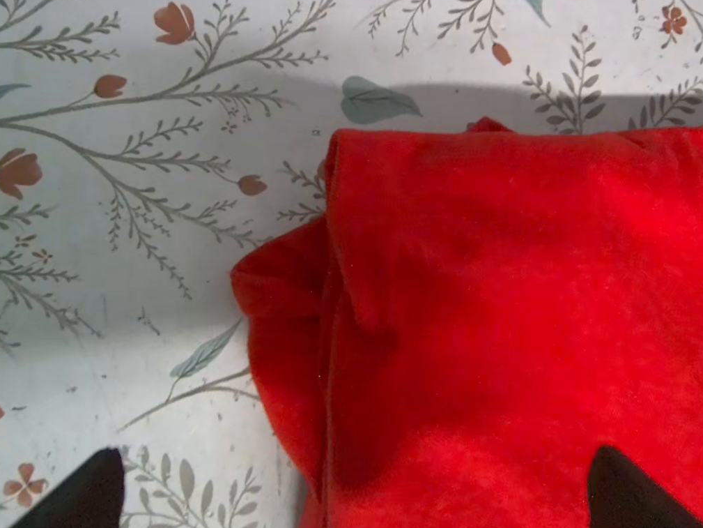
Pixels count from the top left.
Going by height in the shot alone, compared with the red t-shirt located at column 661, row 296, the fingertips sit lower.
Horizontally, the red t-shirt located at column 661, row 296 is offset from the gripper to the right.
